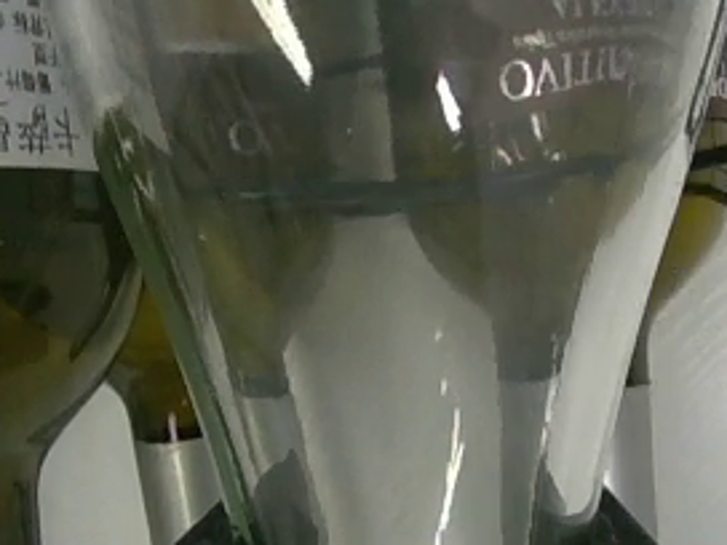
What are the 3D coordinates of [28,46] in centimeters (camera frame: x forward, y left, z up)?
(13.8, 4.1, 2.8)

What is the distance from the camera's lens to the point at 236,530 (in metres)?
0.12

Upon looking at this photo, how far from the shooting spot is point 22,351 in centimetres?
14.3

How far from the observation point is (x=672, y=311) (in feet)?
0.89

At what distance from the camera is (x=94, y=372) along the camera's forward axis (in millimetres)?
157

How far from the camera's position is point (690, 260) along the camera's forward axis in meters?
0.23

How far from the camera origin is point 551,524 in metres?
0.12

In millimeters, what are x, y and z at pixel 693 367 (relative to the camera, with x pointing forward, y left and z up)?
(270, -88, -25)

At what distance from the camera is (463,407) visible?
11.7cm

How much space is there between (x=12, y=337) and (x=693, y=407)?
188mm

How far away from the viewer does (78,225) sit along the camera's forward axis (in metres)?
0.14

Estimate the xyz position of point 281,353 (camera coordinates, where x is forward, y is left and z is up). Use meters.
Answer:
(0.116, 0.009, -0.009)

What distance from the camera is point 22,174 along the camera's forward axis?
0.14 meters
